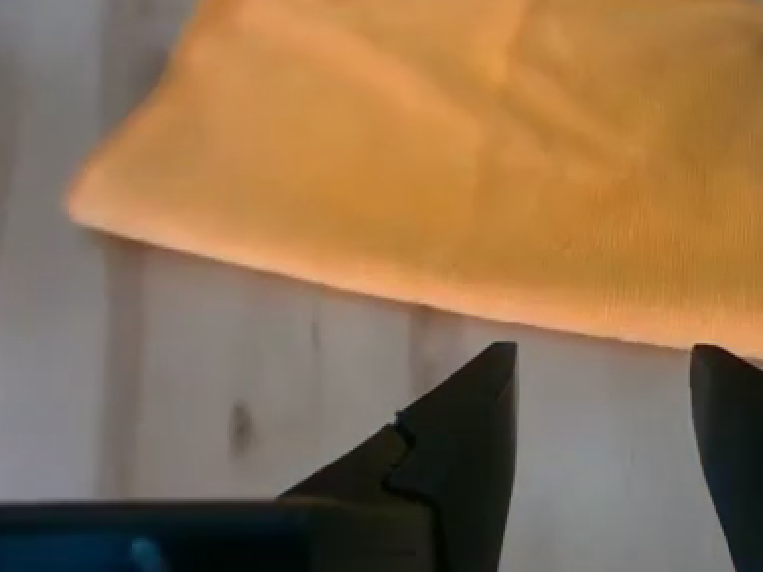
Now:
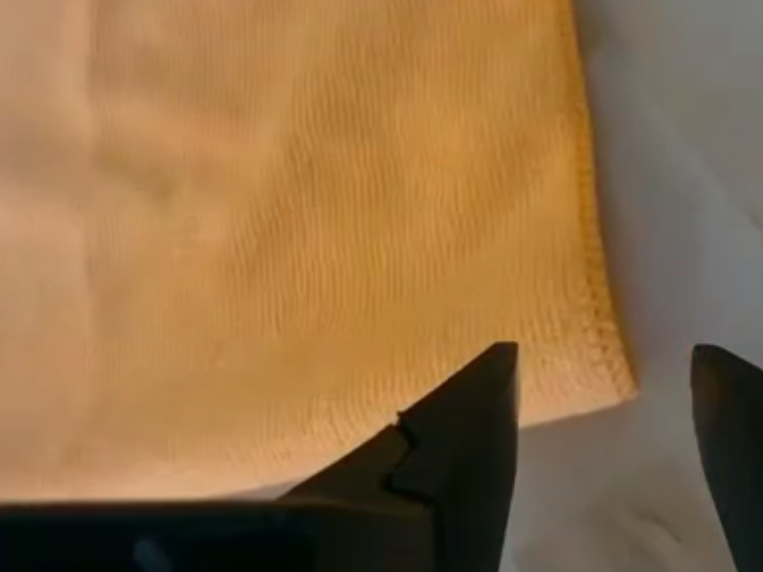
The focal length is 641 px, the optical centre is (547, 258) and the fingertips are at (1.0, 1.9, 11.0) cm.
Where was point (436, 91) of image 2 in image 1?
[745, 169]
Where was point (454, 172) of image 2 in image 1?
[749, 212]
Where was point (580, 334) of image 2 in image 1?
out of view
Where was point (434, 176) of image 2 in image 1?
[735, 209]
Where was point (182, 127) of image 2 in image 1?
[570, 111]
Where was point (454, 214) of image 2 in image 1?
[744, 233]
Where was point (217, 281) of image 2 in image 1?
[576, 206]
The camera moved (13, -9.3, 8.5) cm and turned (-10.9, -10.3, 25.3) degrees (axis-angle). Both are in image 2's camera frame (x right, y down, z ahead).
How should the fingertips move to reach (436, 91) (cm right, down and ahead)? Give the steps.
Match in image 1: (745, 169)
Lens distortion: small
With the camera's turn undone = (745, 169) rotated by (10.9, 10.3, -25.3) degrees = (798, -84)
Shift in x = 798 − 436 = 362 px
Pixels from centre = 798 − 547 = 251 px
Depth = (focal length × move right − pixels from centre × move ahead) ÷ shift = (641 × 13 − 251 × 8.5) ÷ 362 = (8333 − 2133.5) ÷ 362 = 6199.5 ÷ 362 = 17.1 cm
Right of the camera = (x − centre x) × depth ÷ focal length = (436 − 547) × 17.1 ÷ 641 = -3.0 cm
Down from the camera = (y − centre y) × depth ÷ focal length = (91 − 258) × 17.1 ÷ 641 = -4.5 cm
Offset = (right, down, depth) − fingertips = (-3.0, -4.5, 17.1) − (1.0, 1.9, 11.0) = (-4.0, -6.4, 6.1) cm
If I closed now, would that point be between the fingertips? no
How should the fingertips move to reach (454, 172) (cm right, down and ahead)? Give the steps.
Match in image 1: (749, 212)
Lens distortion: small
With the camera's turn undone = (749, 212) rotated by (10.9, 10.3, -25.3) degrees = (821, -39)
Shift in x = 821 − 454 = 367 px
Pixels from centre = 821 − 547 = 274 px
Depth = (focal length × move right − pixels from centre × move ahead) ÷ shift = (641 × 13 − 274 × 8.5) ÷ 367 = (8333 − 2329) ÷ 367 = 6004 ÷ 367 = 16.4 cm
Right of the camera = (x − centre x) × depth ÷ focal length = (454 − 547) × 16.4 ÷ 641 = -2.4 cm
Down from the camera = (y − centre y) × depth ÷ focal length = (172 − 258) × 16.4 ÷ 641 = -2.2 cm
Offset = (right, down, depth) − fingertips = (-2.4, -2.2, 16.4) − (1.0, 1.9, 11.0) = (-3.4, -4.1, 5.4) cm
If I closed now, would that point be between the fingertips? no
